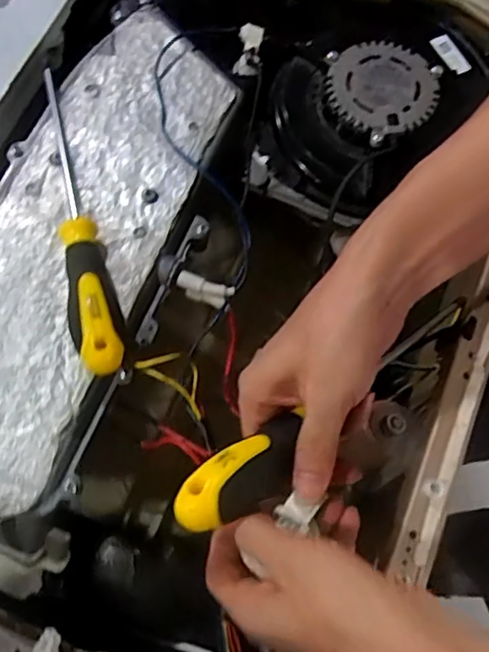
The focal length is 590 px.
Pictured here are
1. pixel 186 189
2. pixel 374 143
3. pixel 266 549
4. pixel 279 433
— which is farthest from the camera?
pixel 374 143

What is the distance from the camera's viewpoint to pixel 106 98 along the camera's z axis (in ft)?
1.380

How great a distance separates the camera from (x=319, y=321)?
307 millimetres

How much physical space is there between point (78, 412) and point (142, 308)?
0.265ft

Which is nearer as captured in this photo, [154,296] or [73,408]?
[73,408]

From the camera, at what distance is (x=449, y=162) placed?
1.013 ft

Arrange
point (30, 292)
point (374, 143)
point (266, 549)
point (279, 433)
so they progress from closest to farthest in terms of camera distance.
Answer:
point (266, 549), point (279, 433), point (30, 292), point (374, 143)

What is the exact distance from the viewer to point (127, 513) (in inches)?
17.01

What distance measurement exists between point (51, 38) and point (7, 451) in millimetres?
331

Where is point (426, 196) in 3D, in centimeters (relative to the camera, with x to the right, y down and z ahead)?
(9.0, -6.4, 30.8)

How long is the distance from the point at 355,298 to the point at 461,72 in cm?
28.7

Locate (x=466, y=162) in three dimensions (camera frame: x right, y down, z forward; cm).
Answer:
(10.8, -8.0, 30.7)

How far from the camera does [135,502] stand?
43.6 centimetres

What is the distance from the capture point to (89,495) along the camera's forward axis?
0.422m

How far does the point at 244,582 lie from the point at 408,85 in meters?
0.369

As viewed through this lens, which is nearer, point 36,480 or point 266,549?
point 266,549

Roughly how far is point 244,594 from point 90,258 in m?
0.217

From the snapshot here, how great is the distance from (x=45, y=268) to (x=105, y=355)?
0.276ft

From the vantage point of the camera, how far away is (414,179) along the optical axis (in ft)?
1.040

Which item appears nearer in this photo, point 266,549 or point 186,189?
point 266,549

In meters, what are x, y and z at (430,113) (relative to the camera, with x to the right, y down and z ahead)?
(0.134, -0.155, 0.453)

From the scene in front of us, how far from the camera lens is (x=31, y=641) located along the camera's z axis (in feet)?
1.228

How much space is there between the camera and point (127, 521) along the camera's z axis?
431 mm
